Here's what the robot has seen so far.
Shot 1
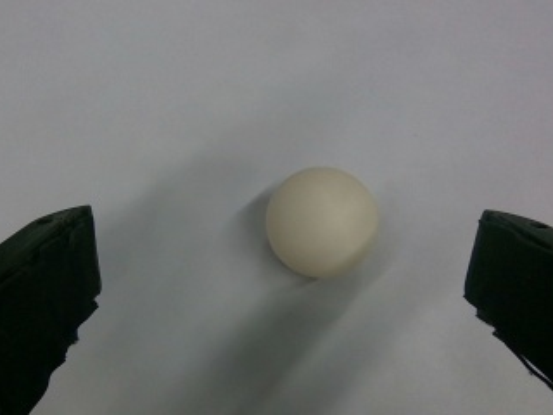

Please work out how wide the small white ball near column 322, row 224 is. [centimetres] 3.9 centimeters
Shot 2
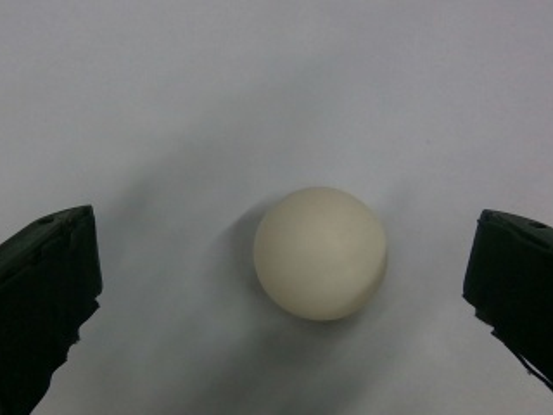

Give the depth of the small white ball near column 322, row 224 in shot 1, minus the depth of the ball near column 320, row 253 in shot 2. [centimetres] 2.3 centimeters
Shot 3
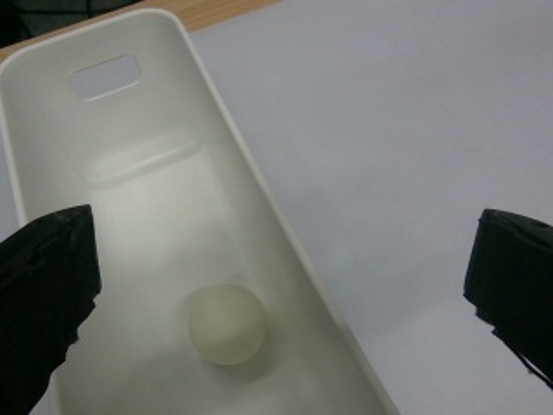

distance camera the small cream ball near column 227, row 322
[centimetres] 20.8 centimeters
